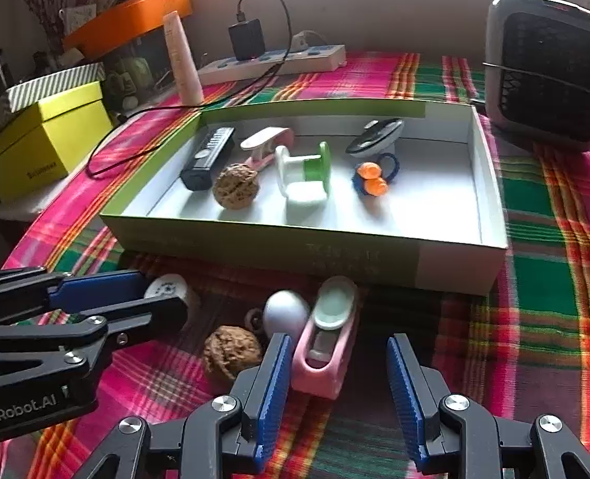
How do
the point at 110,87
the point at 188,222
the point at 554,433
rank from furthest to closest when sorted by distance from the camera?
the point at 110,87 → the point at 188,222 → the point at 554,433

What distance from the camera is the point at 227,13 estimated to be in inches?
20.95

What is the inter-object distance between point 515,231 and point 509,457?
0.141m

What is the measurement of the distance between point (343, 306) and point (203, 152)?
0.177 m

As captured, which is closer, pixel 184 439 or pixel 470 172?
pixel 184 439

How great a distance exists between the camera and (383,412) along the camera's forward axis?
0.110m

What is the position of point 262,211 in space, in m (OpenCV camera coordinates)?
(-0.021, -0.018, 0.207)

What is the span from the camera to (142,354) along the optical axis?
0.153 m

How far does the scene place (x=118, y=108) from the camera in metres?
0.535

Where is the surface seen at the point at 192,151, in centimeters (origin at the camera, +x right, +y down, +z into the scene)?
(-9.6, -8.1, 27.8)

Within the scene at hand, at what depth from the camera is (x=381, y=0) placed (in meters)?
0.435

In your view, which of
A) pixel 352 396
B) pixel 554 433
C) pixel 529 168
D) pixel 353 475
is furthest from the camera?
pixel 529 168

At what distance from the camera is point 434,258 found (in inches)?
4.90

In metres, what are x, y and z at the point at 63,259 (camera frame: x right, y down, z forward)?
(-0.215, 0.014, 0.238)

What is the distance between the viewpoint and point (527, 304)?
0.122 meters

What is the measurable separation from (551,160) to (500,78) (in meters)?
0.079

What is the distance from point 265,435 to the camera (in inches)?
2.80

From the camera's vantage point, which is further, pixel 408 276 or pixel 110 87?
pixel 110 87

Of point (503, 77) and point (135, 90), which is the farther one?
point (135, 90)

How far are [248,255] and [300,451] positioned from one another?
9.9 centimetres

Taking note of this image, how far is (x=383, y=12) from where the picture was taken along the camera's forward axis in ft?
1.472

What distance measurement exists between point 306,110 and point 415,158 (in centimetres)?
9.8

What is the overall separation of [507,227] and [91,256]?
303 mm
